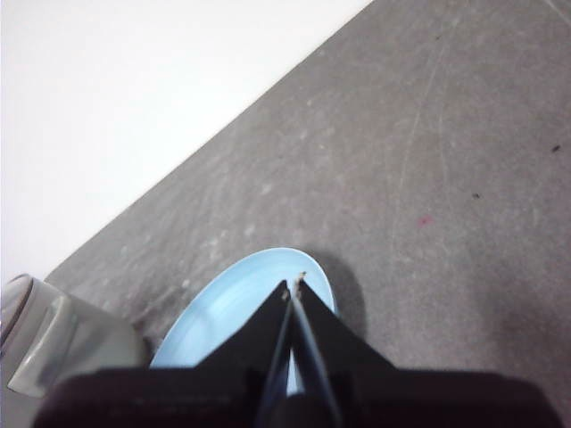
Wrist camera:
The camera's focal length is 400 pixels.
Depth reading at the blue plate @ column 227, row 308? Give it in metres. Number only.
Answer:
0.368
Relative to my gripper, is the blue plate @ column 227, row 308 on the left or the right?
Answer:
left
